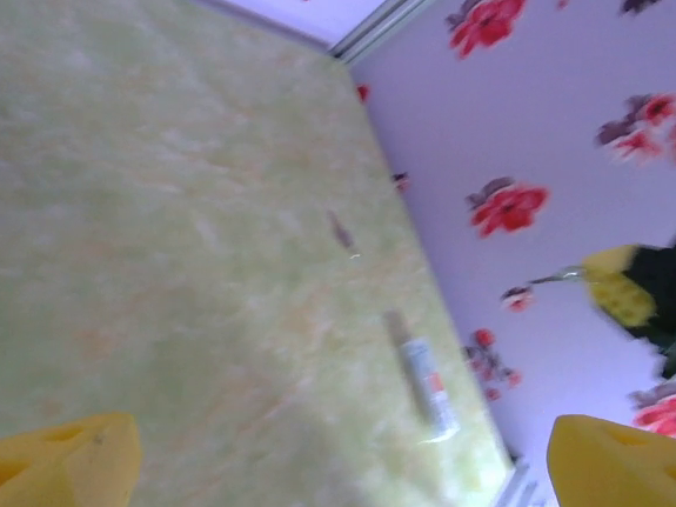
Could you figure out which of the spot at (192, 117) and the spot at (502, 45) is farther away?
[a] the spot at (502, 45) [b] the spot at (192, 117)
[a] the spot at (502, 45)
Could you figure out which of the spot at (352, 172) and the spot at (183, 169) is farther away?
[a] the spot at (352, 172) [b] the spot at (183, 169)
[a] the spot at (352, 172)
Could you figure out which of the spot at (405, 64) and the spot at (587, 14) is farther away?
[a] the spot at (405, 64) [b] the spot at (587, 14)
[a] the spot at (405, 64)
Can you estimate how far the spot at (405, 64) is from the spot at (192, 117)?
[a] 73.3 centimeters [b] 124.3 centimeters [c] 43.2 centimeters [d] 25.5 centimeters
[c] 43.2 centimeters
